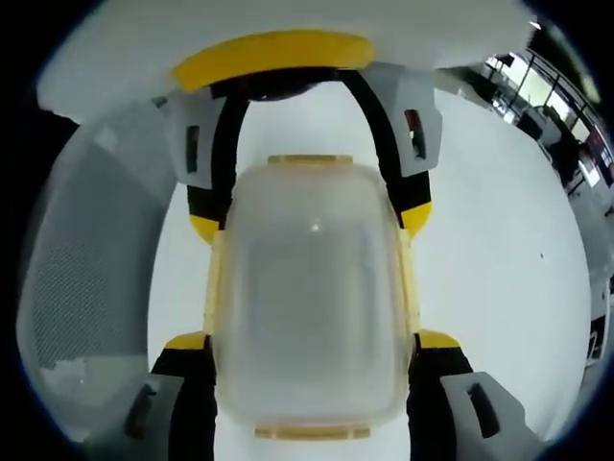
**Question:** Of the surface at 456,176 and the surface at 200,328, which has the smaller depth?
**Answer:** The surface at 200,328 sits closer.

**Question:** What is the true 3D distance from the surface at 445,277 to the surface at 200,328?
**Answer:** 0.253 metres

**Question:** Say how much deeper the surface at 445,277 sits than the surface at 429,161.
**Answer:** 0.100 metres farther.

